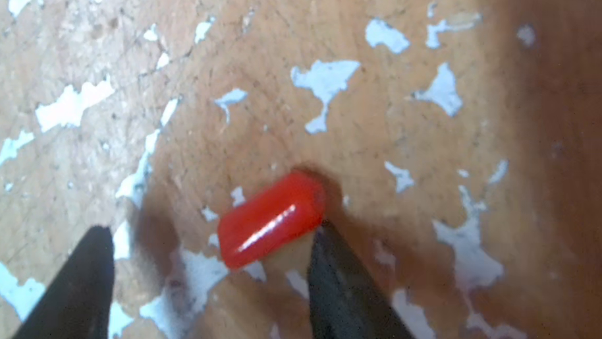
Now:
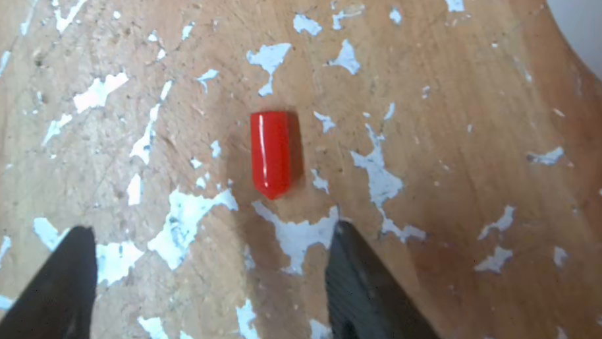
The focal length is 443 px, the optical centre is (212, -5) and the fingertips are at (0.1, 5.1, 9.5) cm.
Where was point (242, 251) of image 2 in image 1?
[267, 331]
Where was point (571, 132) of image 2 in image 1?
out of view
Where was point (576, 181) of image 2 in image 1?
out of view
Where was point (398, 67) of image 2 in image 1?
[519, 111]
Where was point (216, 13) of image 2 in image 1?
[248, 7]
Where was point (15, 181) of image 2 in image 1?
out of view
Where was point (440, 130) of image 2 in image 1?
[571, 205]
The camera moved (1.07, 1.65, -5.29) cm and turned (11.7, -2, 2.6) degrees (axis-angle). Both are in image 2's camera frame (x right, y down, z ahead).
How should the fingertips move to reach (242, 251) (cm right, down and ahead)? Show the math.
Match in image 1: (267, 331)
Lens distortion: small
With the camera's turn undone = (267, 331) rotated by (-11.7, 2, -2.6) degrees = (317, 501)
Parallax in y = 501 - 251 = 250 px
Pixels from centre = 501 - (-5) = 506 px
Depth = (focal length × move down - pixels from centre × move ahead) / parallax = (443 × 1.65 - 506 × (-5.29)) / 250 = (730.95 - (-2676.74)) / 250 = 3407.69 / 250 = 13.6 cm
Right of the camera ≈ 0.9 cm
Down from the camera ≈ 7.3 cm
From the fingertips = (right, down, depth) - fingertips = (0.9, 7.3, 13.6) - (0.1, 5.1, 9.5) = (0.8, 2.2, 4.1) cm
Between the fingers? no
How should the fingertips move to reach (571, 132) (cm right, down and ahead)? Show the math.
Match in image 1: out of view, so can't triangulate
Depth ≈ 12.4 cm
Right of the camera ≈ 10.1 cm
Down from the camera ≈ 3.6 cm
From the fingertips = (right, down, depth) - fingertips = (10.1, 3.6, 12.4) - (0.1, 5.1, 9.5) = (10.0, -1.5, 2.9) cm
Between the fingers? no
